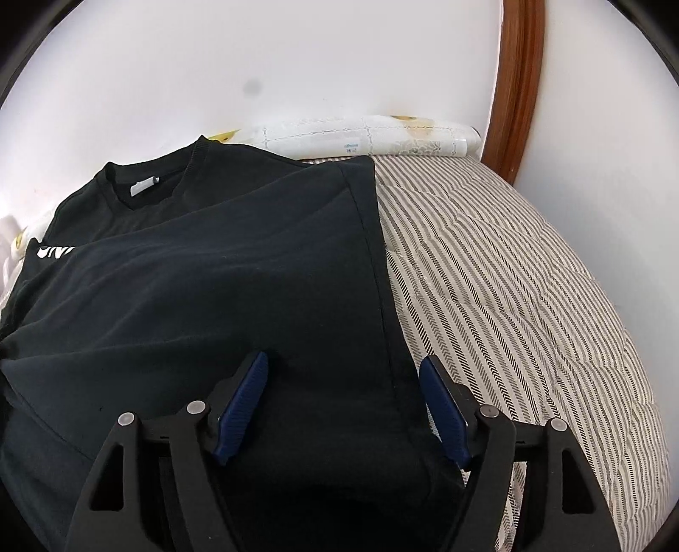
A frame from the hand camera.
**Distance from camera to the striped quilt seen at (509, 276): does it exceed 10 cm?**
Yes.

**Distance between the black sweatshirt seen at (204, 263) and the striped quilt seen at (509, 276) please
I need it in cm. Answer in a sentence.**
From the black sweatshirt seen at (204, 263) to the striped quilt seen at (509, 276) it is 21.2 cm.

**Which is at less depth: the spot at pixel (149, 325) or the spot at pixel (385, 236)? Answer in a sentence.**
For the spot at pixel (149, 325) versus the spot at pixel (385, 236), closer to the camera is the spot at pixel (149, 325).

